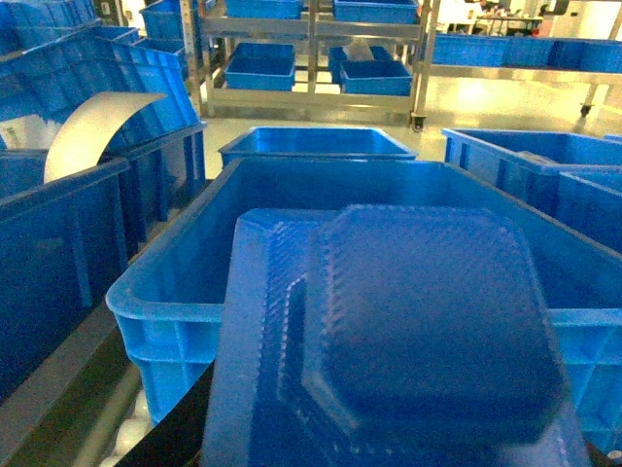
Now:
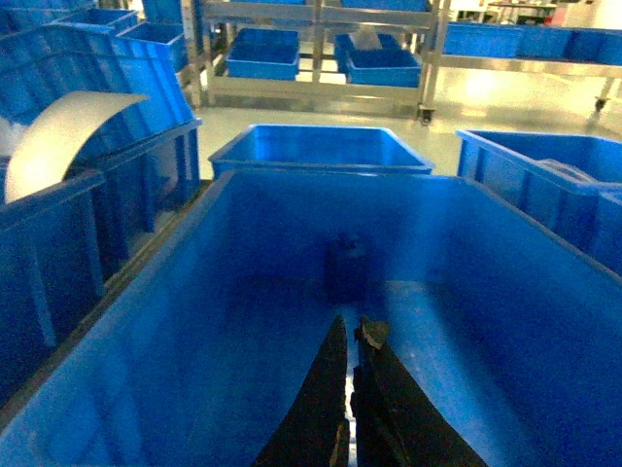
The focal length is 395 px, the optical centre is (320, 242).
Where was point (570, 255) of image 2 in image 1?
[521, 209]
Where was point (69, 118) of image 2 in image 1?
[101, 112]
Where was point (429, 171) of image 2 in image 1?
[413, 158]
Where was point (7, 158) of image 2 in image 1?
[45, 150]
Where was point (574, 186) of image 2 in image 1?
[540, 168]
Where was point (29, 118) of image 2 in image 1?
[63, 116]
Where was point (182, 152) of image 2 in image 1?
[190, 151]
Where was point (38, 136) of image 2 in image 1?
[74, 127]
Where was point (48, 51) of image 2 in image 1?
[79, 57]
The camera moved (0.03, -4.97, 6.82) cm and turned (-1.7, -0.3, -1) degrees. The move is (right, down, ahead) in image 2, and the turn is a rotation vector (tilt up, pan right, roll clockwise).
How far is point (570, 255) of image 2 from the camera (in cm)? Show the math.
In image 1: (521, 209)
Lens distortion: small
With the camera's turn undone = (521, 209) rotated by (1.7, 0.3, 1) degrees = (525, 201)
Parallax in y = 201 − 255 = -54 px
Pixels from centre = 201 − 242 = -41 px
Depth = (focal length × move down − pixels from centre × move ahead) / parallax = (395 × (-4.97) − (-41) × 6.82) / (-54) = (-1963.15 − (-279.62)) / (-54) = -1683.53 / (-54) = 31.2 cm
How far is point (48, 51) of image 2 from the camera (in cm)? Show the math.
In image 1: (79, 57)
Lens distortion: small
With the camera's turn undone = (79, 57) rotated by (1.7, 0.3, 1) degrees = (82, 39)
Parallax in x = 82 − 48 = 34 px
Pixels from centre = 82 − 320 = -238 px
Depth = (focal length × move right − pixels from centre × move ahead) / parallax = (395 × 0.03 − (-238) × 6.82) / 34 = (11.85 − (-1623.16)) / 34 = 1635.01 / 34 = 48.1 cm
